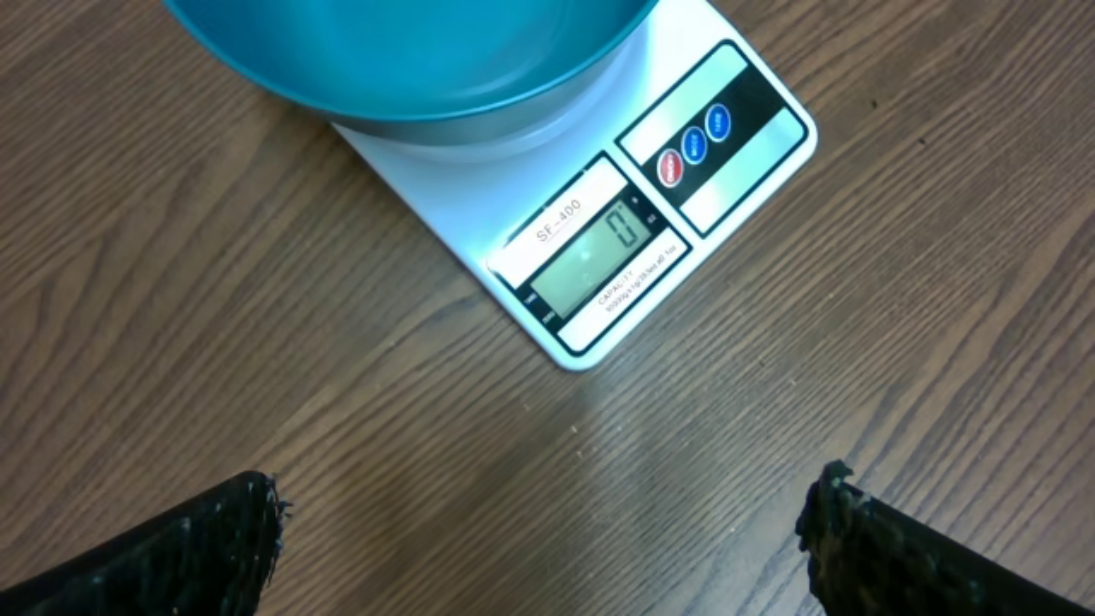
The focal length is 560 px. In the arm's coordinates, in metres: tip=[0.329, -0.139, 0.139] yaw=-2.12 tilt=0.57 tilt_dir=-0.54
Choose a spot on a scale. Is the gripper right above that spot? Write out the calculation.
Scale: pixel (584, 207)
Going straight down, the gripper lands at: (549, 426)
Offset right in the picture ≈ 0.014 m
Offset up in the picture ≈ 0.091 m
Picture right, in the arm's axes = (cos(yaw), sin(yaw)) = (cos(-2.12), sin(-2.12)) = (-0.522, -0.853)
Picture up, in the arm's axes = (-sin(yaw), cos(yaw)) = (0.853, -0.522)
Move = offset right × picture right + offset up × picture up = 0.014 × (-0.522, -0.853) + 0.091 × (0.853, -0.522) = (0.070, -0.059) m
New position = tip + move = (0.329, -0.139) + (0.070, -0.059) = (0.399, -0.198) m
Distance to move = √(0.070² + (-0.059)²) = 0.092 m
Lined up (within 0.02 m)? 0.092 ≥ 0.02, so no
